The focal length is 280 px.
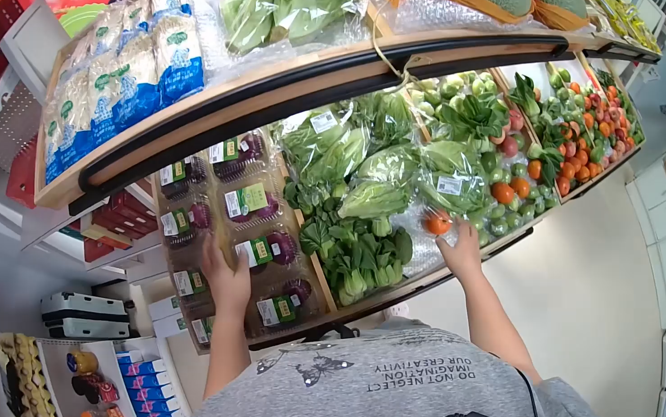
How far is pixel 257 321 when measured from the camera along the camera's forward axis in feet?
2.016

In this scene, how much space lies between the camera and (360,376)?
0.201 m

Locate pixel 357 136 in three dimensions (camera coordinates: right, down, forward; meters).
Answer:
(0.061, -0.176, 0.664)

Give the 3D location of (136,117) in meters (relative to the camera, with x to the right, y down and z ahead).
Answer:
(-0.242, -0.109, 0.264)

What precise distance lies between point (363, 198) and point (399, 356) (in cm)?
44.0

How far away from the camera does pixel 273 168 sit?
687 millimetres

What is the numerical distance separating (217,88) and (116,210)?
728mm

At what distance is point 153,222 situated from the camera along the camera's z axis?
0.844 m

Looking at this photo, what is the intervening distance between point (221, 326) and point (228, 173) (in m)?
0.421

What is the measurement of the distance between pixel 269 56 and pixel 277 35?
42mm

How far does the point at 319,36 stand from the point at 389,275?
0.519m

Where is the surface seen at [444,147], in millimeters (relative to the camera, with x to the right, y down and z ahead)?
(267, -146, 618)

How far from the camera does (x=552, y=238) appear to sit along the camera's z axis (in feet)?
4.242

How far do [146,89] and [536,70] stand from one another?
1.224 meters

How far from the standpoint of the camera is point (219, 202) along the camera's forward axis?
67.7 cm

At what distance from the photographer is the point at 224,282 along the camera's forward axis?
39.6cm

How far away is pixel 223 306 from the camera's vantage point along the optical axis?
1.263ft

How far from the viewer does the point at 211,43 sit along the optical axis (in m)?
0.315
